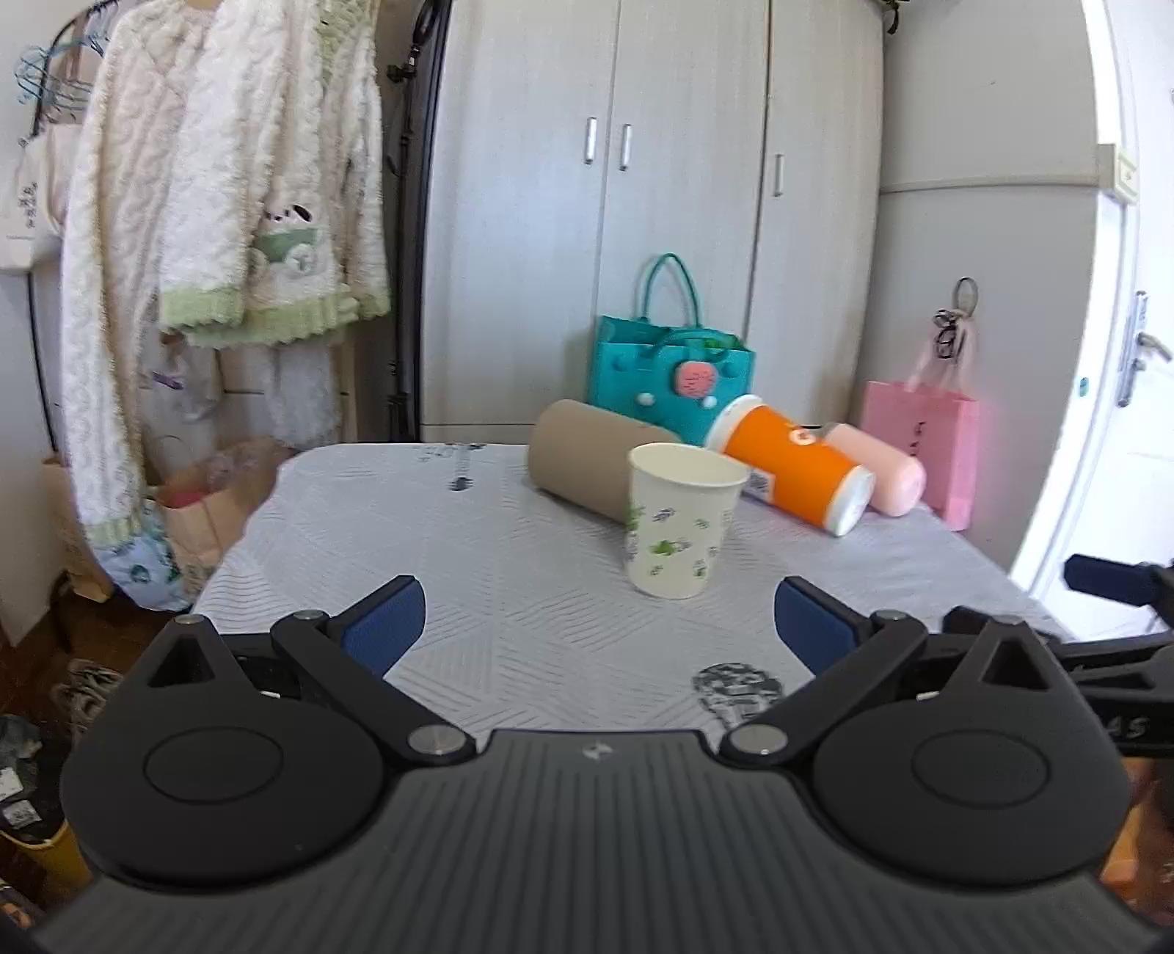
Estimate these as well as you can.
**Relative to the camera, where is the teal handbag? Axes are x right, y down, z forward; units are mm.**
(144, -127, 958)

